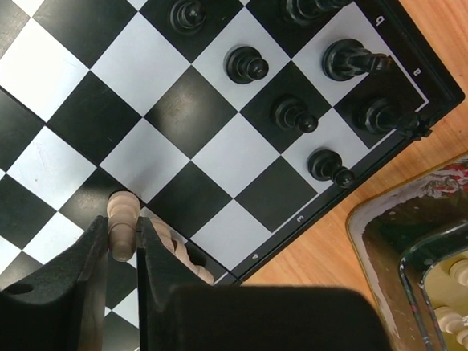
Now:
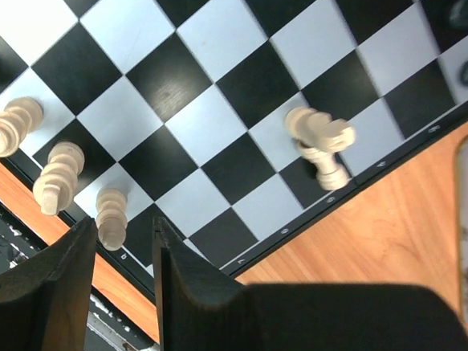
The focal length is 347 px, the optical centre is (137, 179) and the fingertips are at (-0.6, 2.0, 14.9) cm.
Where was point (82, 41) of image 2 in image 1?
out of view
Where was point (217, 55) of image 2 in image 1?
[53, 188]
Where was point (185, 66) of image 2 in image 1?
[24, 202]
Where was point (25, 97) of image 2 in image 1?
out of view
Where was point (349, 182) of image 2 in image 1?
[225, 276]
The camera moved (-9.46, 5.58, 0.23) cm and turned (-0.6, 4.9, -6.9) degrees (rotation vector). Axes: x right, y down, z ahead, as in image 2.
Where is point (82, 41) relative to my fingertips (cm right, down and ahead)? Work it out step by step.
Match in image 1: out of view, so can't triangulate
Depth by eye ~ 15.9 cm
Right of the camera = (x - centre x) * depth / focal length = (82 - 137) * 15.9 / 347 = -2.5 cm
Down from the camera = (y - centre y) * depth / focal length = (41 - 179) * 15.9 / 347 = -6.3 cm
Offset = (right, down, depth) - fingertips = (-2.5, -6.3, 15.9) - (-0.6, 2.0, 14.9) = (-1.9, -8.3, 1.0) cm
Would closing now pinch that exact spot? no
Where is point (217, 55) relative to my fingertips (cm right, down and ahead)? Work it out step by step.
Match in image 1: (53, 188)
Lens distortion: small
Corrected for the turn = (53, 188) rotated by (0.6, -4.9, 6.9) degrees = (21, 172)
Parallax in x = 21 - 217 = -196 px
Pixels from centre = 21 - 137 = -116 px
Depth = (focal length * move right - pixels from centre * move ahead) / parallax = (347 * (-9.46) - (-116) * 0.23) / (-196) = (-3282.62 - (-26.68)) / (-196) = -3255.94 / (-196) = 16.6 cm
Right of the camera = (x - centre x) * depth / focal length = (217 - 137) * 16.6 / 347 = 3.8 cm
Down from the camera = (y - centre y) * depth / focal length = (55 - 179) * 16.6 / 347 = -5.9 cm
Offset = (right, down, depth) - fingertips = (3.8, -5.9, 16.6) - (-0.6, 2.0, 14.9) = (4.4, -7.9, 1.7) cm
Would closing now pinch that exact spot? no
